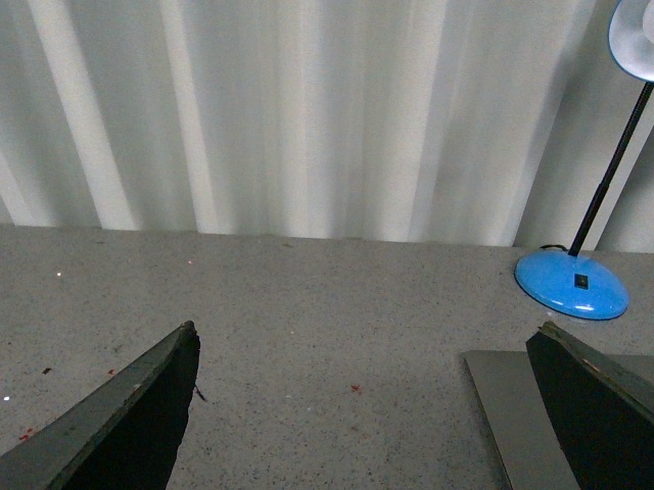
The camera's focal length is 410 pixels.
How far into the scene is the spot at pixel column 86, row 457, counting from the camera?
[1] 1.3 inches
[2] 2.3 inches
Answer:
2
How far into the scene is the spot at pixel column 250, row 349, counting from the camera?
[1] 17.0 inches
[2] 10.1 inches
Answer:
1
How far into the scene is the spot at pixel column 89, row 317, counting from the camera?
[1] 31.8 inches
[2] 18.2 inches
Answer:
2
How far into the scene is the spot at pixel column 419, row 411, counting from the camera?
[1] 54.9 inches
[2] 28.4 inches
[3] 7.6 inches
[4] 14.7 inches
Answer:
4
How far into the scene is the spot at pixel column 206, row 430, counting from the camera?
[1] 33.8 inches
[2] 13.7 inches
[3] 8.7 inches
[4] 21.5 inches
Answer:
2
How far into the scene is the spot at pixel column 204, row 294, counting from the camera?
[1] 20.1 inches
[2] 32.4 inches
[3] 12.5 inches
[4] 7.8 inches
Answer:
1
Guess how far the spot at pixel column 179, row 238 is from the lens.
[1] 17.4 inches
[2] 8.6 inches
[3] 12.2 inches
[4] 24.7 inches
Answer:
4
Can you measure the spot at pixel column 206, row 430 to the spot at pixel column 179, row 238?
[1] 7.2 inches
[2] 13.9 inches
Answer:
2
